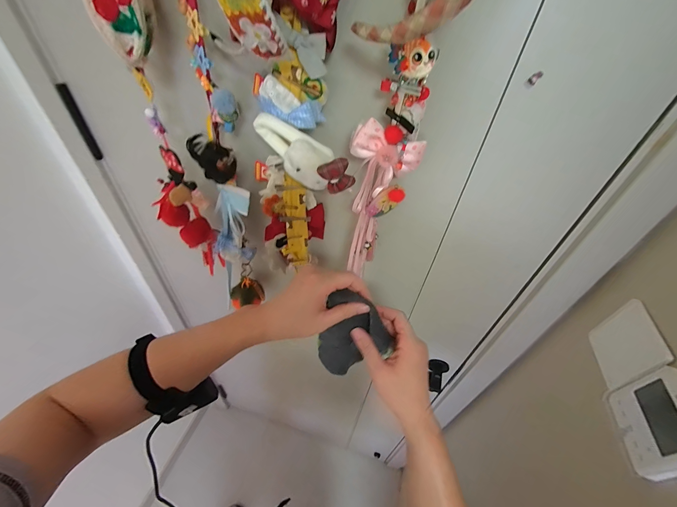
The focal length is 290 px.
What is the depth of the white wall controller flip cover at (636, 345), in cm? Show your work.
Edge pixels: (611, 314), (642, 376)
Actual size ≈ 8.5 cm
Size in pixels = √((642 − 611)² + (376 − 314)²) = 69 px
Depth = focal length × actual size / size in pixels = 290 × 8.5 / 69 = 35.7 cm
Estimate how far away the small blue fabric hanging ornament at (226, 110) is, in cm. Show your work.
Edge pixels: (219, 88), (231, 132)
Actual size ≈ 6.0 cm
Size in pixels = √((231 − 219)² + (132 − 88)²) = 46 px
Depth = focal length × actual size / size in pixels = 290 × 6.0 / 46 = 37.8 cm
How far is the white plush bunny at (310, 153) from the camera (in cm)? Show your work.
Edge pixels: (253, 122), (353, 184)
Actual size ≈ 15.4 cm
Size in pixels = √((353 − 253)² + (184 − 122)²) = 118 px
Depth = focal length × actual size / size in pixels = 290 × 15.4 / 118 = 37.8 cm
